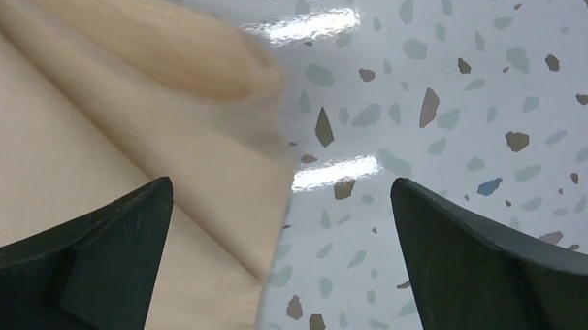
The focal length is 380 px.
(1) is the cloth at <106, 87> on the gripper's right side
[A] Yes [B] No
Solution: [B] No
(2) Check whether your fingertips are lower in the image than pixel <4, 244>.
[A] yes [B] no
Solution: [B] no
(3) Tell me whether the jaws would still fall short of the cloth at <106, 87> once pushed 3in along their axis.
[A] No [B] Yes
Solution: [B] Yes
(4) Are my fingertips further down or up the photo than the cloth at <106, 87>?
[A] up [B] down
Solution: [B] down
